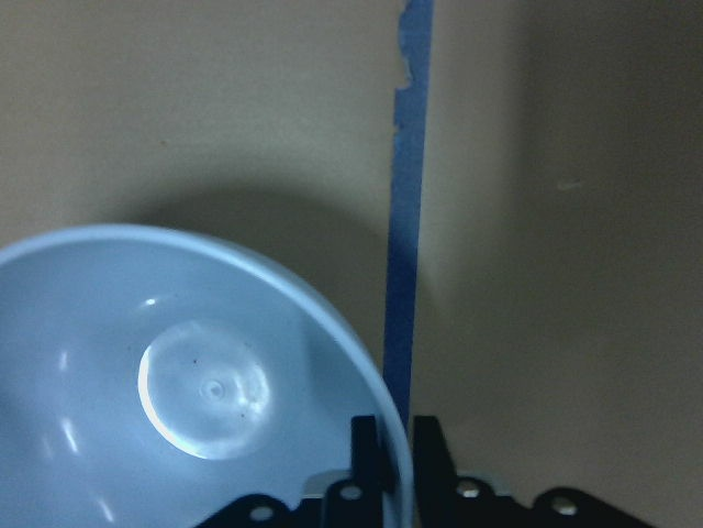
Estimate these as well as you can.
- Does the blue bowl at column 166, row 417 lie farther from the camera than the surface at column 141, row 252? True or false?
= true
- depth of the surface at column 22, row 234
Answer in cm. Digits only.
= 17.4
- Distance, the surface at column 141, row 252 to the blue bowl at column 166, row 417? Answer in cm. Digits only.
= 6.5
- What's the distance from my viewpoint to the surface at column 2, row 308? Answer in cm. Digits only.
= 15.0
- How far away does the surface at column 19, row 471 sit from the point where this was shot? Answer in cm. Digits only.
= 16.5
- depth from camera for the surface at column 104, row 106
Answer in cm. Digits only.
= 16.1
